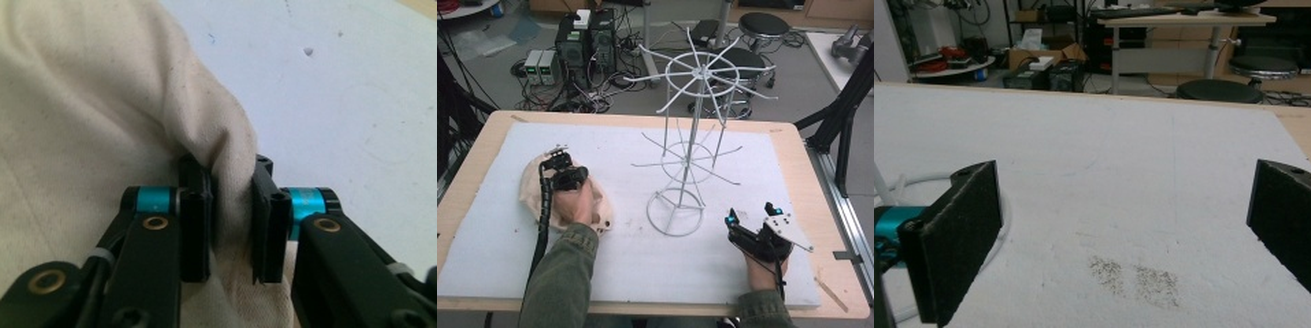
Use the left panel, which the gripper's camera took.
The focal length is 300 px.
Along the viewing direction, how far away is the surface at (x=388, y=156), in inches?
Maybe 6.5 in.

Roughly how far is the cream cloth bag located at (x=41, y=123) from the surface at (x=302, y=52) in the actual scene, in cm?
Roughly 14.5 cm in a straight line.

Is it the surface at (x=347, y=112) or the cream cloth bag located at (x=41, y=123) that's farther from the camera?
Probably the surface at (x=347, y=112).

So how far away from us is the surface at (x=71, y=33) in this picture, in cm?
Close to 10.6 cm.

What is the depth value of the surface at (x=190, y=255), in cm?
Approximately 8.2 cm.

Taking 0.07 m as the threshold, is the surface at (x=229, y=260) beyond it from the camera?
yep

